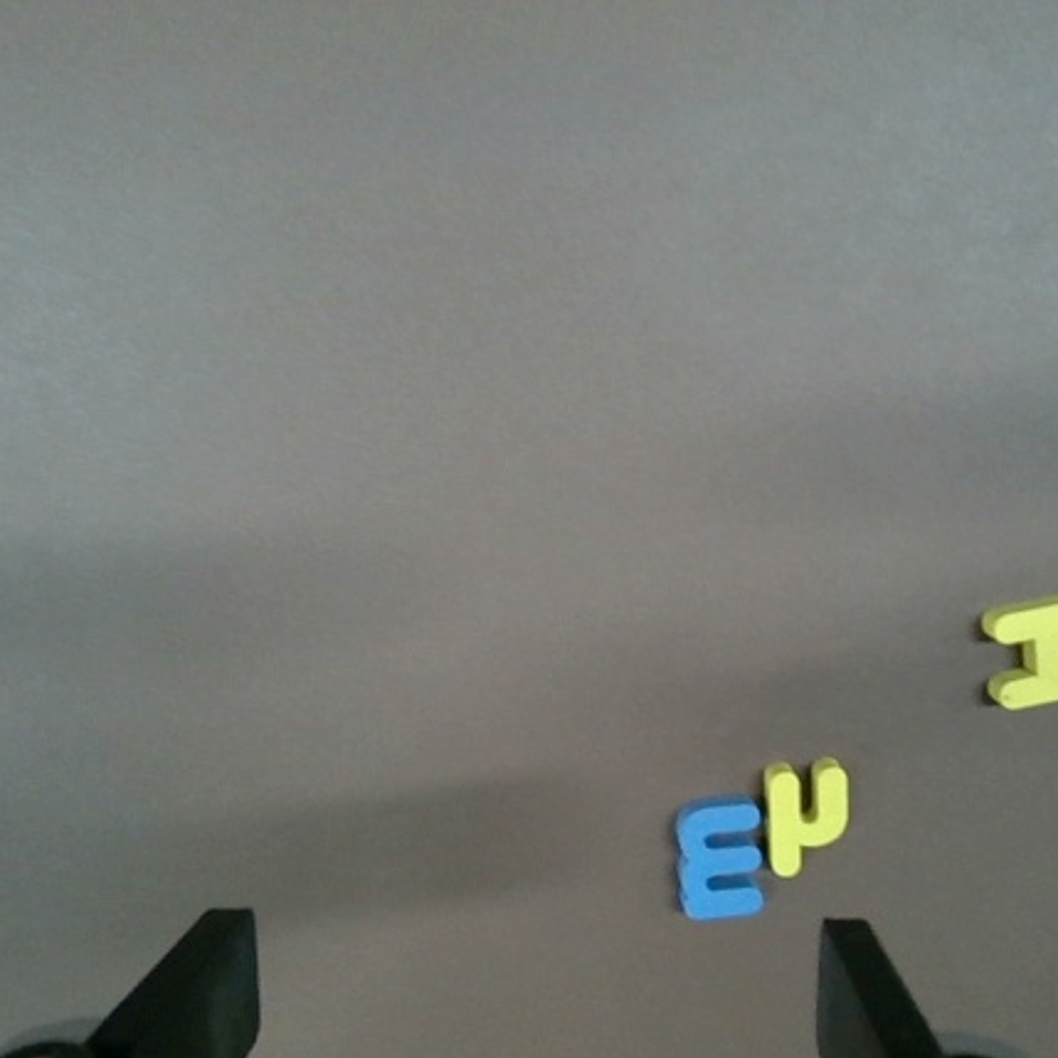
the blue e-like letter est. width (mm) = 24
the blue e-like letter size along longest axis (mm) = 38
